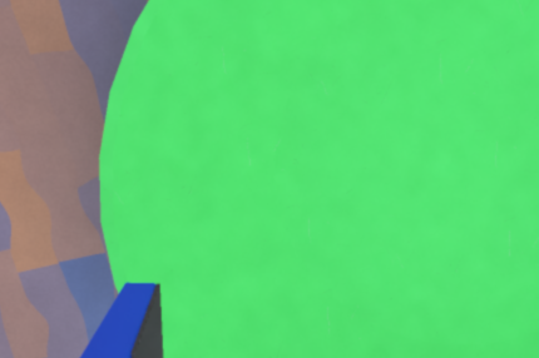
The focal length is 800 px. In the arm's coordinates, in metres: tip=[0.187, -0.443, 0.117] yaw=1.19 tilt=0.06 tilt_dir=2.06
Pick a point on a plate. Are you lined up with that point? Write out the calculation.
Plate: at (460, 115)
Spot straight below the gripper: (414, 142)
Offset right in the picture ~ 0.012 m
Offset up in the picture ~ 0.008 m
Picture right, in the arm's axes = (cos(yaw), sin(yaw)) = (cos(1.19), sin(1.19)) = (0.372, 0.928)
Picture up, in the arm's axes = (-sin(yaw), cos(yaw)) = (-0.928, 0.372)
Move = offset right * picture right + offset up * picture up = 0.012 * (0.372, 0.928) + 0.008 * (-0.928, 0.372) = (-0.003, 0.014) m
Goal = tip + move = (0.187, -0.443) + (-0.003, 0.014) = (0.184, -0.429) m
Length of the move = sqrt((-0.003)**2 + 0.014**2) = 0.014 m
Lined up (within 0.02 m)? 0.014 < 0.02, so yes
